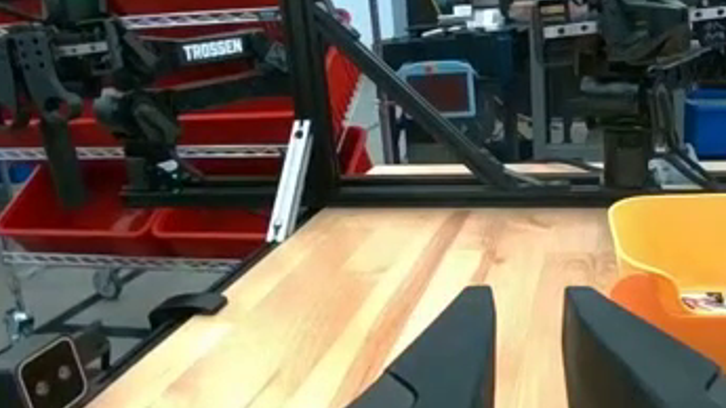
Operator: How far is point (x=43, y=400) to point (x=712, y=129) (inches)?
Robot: The distance is about 98.8 in.
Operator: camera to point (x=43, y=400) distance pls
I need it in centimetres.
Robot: Looks like 43.2 cm.
